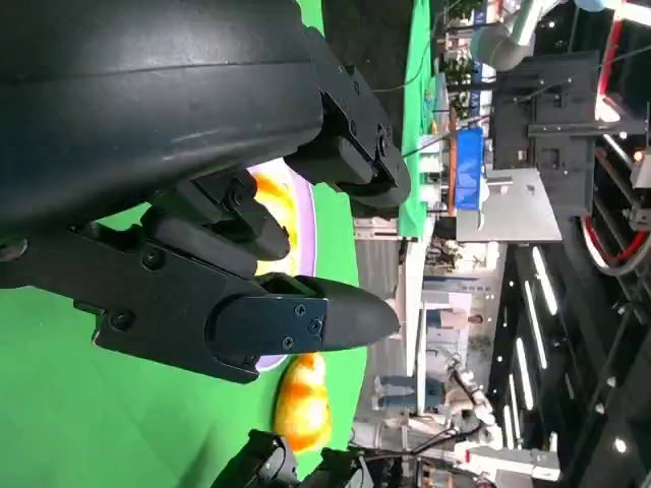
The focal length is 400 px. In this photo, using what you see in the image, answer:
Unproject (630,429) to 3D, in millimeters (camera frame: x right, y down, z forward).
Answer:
(2665, 1648, 3526)

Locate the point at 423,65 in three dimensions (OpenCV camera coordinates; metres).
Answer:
(0.237, -0.462, 1.018)

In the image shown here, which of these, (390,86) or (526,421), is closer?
(390,86)

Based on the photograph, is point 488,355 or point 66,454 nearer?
point 66,454

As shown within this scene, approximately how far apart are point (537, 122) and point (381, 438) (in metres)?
2.201

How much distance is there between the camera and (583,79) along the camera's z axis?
7.175 feet

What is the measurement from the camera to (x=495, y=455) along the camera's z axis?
2337mm

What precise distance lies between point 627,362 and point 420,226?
3.746m

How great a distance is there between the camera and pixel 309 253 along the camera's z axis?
427mm

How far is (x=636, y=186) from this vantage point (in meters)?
3.363

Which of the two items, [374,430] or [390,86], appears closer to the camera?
[390,86]

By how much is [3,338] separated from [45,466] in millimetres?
61

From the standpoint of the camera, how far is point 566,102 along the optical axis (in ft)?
7.269

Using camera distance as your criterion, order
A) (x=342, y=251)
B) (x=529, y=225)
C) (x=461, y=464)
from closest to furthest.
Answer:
(x=342, y=251)
(x=529, y=225)
(x=461, y=464)

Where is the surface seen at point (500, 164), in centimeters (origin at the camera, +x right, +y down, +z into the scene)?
(100.0, -48.1, 234.8)

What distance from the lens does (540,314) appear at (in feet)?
15.916

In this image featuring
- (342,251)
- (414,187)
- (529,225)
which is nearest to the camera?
(342,251)

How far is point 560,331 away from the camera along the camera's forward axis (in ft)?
15.450

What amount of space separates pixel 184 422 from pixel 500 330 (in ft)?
17.492

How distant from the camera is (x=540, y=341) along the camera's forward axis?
4.835m

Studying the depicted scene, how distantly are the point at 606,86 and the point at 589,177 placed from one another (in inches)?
123.89

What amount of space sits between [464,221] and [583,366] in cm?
400.0

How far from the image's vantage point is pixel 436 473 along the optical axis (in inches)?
101.95
